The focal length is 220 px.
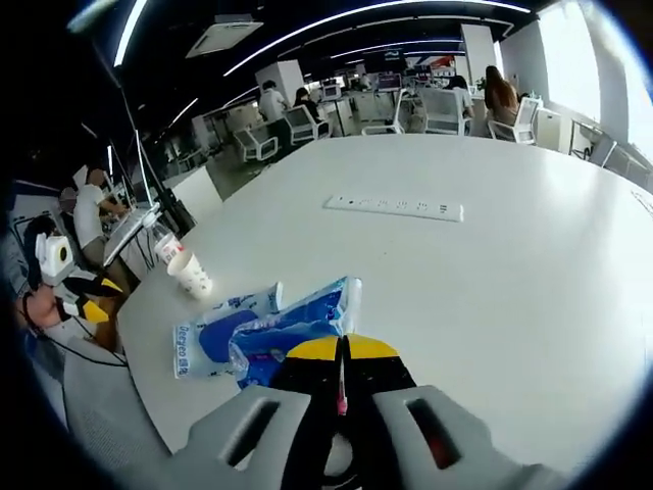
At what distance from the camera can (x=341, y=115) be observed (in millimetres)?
3396

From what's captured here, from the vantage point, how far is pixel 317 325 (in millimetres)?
122

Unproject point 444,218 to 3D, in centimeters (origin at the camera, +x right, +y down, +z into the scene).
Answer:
(19.4, -3.6, 35.2)

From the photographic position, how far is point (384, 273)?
299 millimetres

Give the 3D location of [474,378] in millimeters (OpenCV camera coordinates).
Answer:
(143, 143, 153)

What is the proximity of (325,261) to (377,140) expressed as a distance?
0.68 meters

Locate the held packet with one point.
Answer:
(296, 329)

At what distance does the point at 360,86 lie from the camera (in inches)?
137.57

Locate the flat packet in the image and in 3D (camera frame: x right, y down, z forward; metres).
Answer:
(209, 337), at (-0.188, 0.147, 0.258)

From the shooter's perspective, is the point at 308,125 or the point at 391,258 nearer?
the point at 391,258

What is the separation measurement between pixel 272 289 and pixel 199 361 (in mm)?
165

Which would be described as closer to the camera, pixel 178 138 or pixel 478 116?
pixel 478 116

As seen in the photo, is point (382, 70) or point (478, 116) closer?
point (478, 116)

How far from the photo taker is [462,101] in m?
1.61

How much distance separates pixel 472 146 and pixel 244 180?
335.5 cm

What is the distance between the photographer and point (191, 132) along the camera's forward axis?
3.80 metres

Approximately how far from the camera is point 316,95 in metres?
3.06

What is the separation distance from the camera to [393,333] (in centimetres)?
22.6

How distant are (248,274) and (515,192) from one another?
59.3 cm
